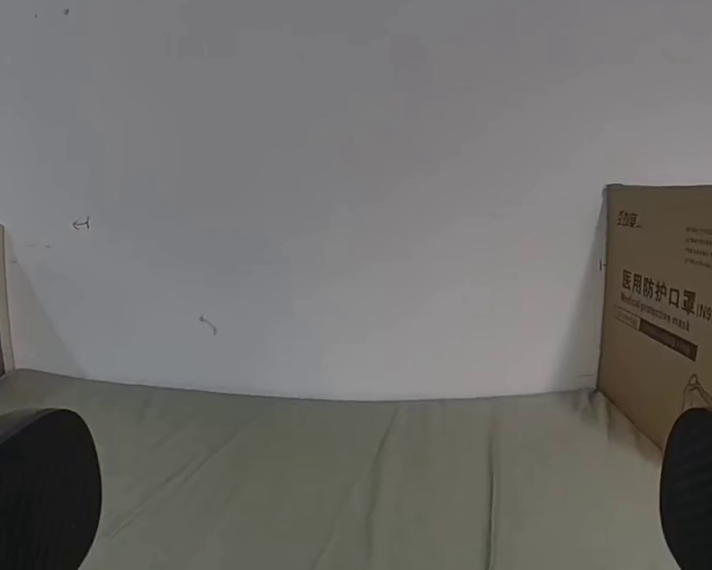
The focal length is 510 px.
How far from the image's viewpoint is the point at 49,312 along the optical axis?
1.17m

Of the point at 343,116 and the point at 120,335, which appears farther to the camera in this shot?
the point at 120,335

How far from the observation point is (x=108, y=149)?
1.09 meters

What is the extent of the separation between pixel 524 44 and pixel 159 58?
0.86 metres

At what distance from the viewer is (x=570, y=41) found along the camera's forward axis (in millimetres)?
1005

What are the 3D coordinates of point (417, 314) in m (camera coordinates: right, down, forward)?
(0.137, 0.069, 1.136)

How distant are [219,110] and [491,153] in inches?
24.53

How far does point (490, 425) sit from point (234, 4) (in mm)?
1089

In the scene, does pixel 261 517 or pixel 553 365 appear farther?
pixel 553 365

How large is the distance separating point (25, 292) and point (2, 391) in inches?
10.93

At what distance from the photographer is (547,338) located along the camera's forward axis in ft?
3.74

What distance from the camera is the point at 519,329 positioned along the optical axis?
113.7 cm

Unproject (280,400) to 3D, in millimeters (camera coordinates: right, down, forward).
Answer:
(-173, 268, 1150)

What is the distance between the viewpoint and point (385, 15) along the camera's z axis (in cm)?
101.6

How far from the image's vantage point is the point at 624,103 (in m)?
1.03

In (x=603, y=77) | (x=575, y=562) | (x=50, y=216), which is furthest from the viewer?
(x=50, y=216)

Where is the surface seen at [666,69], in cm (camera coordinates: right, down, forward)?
(76.3, -49.2, 99.9)

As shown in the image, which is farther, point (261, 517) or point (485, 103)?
point (485, 103)

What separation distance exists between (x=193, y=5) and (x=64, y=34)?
1.210 ft

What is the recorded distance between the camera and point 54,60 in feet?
3.46

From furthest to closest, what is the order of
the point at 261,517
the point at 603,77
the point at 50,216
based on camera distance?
the point at 50,216 > the point at 603,77 > the point at 261,517

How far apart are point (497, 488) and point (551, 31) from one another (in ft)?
3.17

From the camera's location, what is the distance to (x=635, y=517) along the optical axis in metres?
0.63
